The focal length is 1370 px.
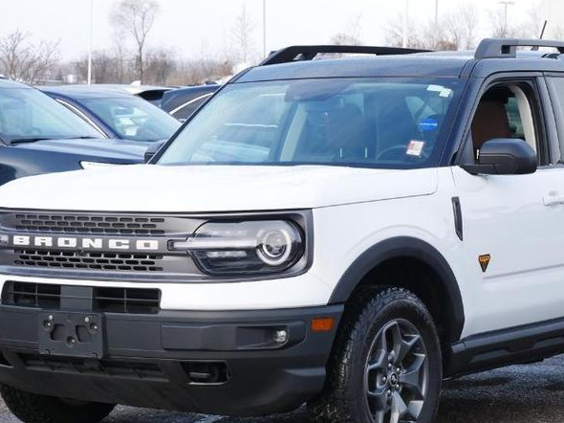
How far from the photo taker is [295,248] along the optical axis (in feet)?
17.2

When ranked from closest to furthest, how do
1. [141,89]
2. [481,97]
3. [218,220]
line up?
[218,220] < [481,97] < [141,89]

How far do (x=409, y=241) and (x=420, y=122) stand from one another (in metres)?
0.85

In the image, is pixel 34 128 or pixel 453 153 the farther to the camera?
pixel 34 128

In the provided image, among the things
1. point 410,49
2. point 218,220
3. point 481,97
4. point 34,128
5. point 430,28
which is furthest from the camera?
point 430,28

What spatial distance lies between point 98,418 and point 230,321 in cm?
170

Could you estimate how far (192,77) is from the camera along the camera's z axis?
79001 millimetres

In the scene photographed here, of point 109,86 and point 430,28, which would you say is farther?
point 430,28

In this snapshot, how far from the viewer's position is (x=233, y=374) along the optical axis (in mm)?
5218

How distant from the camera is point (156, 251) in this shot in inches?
208

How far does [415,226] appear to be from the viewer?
18.8ft

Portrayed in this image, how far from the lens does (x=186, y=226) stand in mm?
5262

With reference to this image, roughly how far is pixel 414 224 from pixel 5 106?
25.6ft

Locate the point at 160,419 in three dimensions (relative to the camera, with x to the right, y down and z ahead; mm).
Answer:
(-596, 1018, 6732)

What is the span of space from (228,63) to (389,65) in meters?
70.4

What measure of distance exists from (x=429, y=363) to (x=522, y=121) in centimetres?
160

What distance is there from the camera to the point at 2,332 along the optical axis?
219 inches

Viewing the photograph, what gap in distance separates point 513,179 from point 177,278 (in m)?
1.93

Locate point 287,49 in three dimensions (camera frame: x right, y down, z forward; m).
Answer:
(0.03, -0.90, 7.61)

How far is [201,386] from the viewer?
17.3 feet

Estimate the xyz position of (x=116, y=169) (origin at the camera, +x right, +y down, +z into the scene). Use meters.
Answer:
(-0.76, -0.19, 6.28)

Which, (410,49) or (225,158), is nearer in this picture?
(225,158)

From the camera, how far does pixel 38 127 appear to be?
42.1 ft
